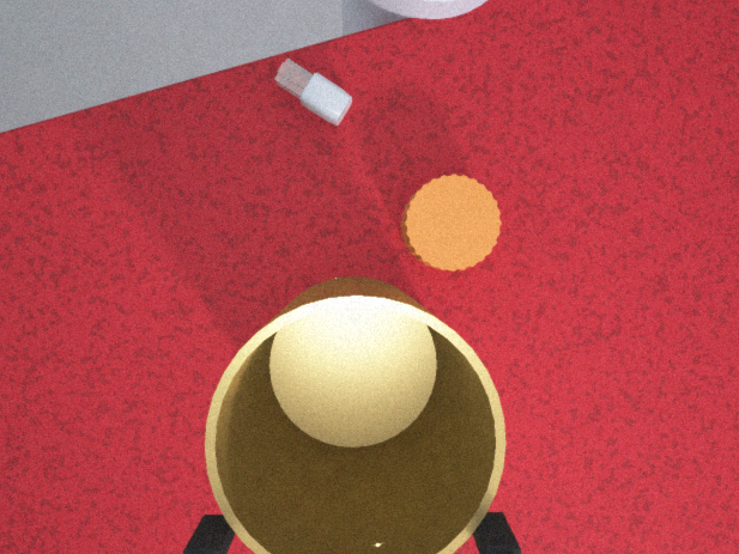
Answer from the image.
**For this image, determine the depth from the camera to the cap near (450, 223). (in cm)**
I'd estimate 22.2 centimetres.

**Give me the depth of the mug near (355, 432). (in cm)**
The depth is 24.4 centimetres.

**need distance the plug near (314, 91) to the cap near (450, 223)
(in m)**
Estimated: 0.088 metres.

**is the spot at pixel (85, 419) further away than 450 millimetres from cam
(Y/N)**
N

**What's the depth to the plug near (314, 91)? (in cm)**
About 22.4 centimetres.

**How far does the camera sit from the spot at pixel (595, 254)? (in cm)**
That's 24.8 centimetres.

